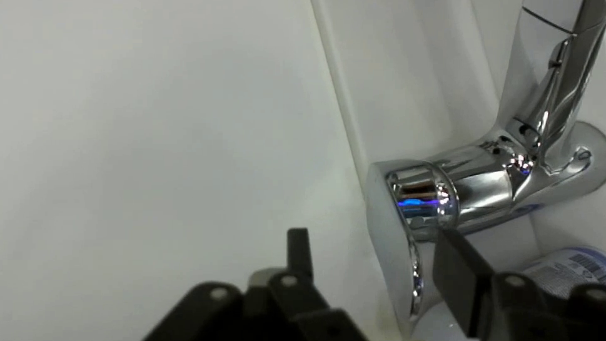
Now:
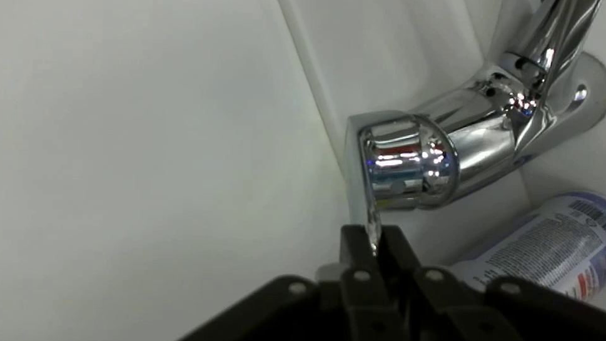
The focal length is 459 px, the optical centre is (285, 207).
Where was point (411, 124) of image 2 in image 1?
[426, 171]
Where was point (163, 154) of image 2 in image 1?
[221, 175]
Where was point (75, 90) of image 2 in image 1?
[162, 118]
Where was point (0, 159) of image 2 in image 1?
[101, 165]
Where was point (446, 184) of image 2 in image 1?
[449, 222]
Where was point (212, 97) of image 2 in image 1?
[265, 133]
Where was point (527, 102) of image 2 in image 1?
[526, 163]
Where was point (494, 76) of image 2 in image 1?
[500, 138]
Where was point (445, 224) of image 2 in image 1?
hidden
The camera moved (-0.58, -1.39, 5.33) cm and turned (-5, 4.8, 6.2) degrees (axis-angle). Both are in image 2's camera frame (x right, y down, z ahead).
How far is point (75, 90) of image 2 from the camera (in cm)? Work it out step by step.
Match in image 1: (162, 118)
Lens distortion: small
With the camera's turn undone = (162, 118) rotated by (5, -4.8, -6.2) degrees = (105, 89)
Shift in x = 105 - 75 = 30 px
Pixels from centre = 105 - 285 = -180 px
Depth = (focal length * move right - pixels from centre * move ahead) / shift = (459 * (-0.58) - (-180) * 5.33) / 30 = (-266.22 - (-959.4)) / 30 = 693.18 / 30 = 23.1 cm
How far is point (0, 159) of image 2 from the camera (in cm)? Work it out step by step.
Match in image 1: (101, 165)
Lens distortion: small
With the camera's turn undone = (101, 165) rotated by (5, -4.8, -6.2) degrees = (47, 145)
Shift in x = 47 - 0 = 47 px
Pixels from centre = 47 - 285 = -238 px
Depth = (focal length * move right - pixels from centre * move ahead) / shift = (459 * (-0.58) - (-238) * 5.33) / 47 = (-266.22 - (-1268.54)) / 47 = 1002.32 / 47 = 21.3 cm
